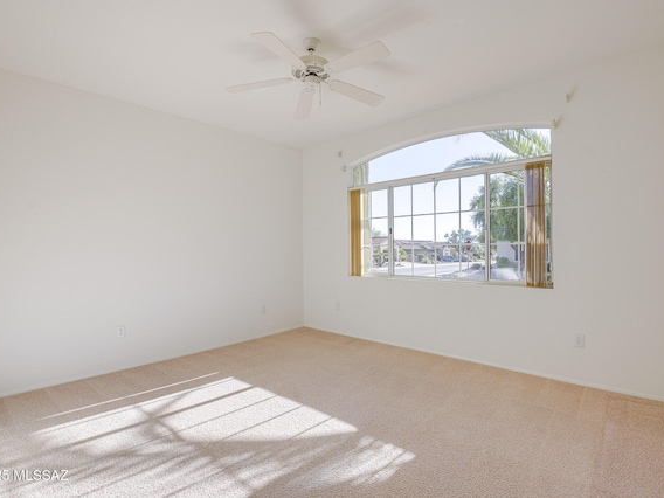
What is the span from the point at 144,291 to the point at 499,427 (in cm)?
359

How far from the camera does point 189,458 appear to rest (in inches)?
82.3

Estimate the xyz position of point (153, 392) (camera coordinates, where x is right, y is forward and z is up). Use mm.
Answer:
(-1548, 3075, -1245)

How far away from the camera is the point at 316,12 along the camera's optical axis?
2.30 meters

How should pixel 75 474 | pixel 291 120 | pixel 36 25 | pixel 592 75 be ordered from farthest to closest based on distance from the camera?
1. pixel 291 120
2. pixel 592 75
3. pixel 36 25
4. pixel 75 474

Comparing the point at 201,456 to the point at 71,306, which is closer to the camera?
the point at 201,456

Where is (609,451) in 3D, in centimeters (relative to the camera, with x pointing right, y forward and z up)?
(168, 206, -122)

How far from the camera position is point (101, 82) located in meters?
3.25

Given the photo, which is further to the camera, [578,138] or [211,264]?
[211,264]

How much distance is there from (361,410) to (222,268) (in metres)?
2.67

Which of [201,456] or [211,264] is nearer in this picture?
[201,456]

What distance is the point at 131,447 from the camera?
87.8 inches

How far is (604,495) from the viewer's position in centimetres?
171

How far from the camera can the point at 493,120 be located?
11.6ft

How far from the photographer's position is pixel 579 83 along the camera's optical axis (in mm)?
3011

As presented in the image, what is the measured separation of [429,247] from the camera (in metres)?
4.22

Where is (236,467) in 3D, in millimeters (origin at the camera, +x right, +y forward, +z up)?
(-541, 2003, -1243)

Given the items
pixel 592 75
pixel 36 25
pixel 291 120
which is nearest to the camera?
pixel 36 25

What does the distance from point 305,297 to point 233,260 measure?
4.55ft

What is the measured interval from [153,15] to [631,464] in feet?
13.1

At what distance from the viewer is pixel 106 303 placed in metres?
3.55

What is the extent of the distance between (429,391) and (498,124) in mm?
2686

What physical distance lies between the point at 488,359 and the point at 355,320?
1782 millimetres
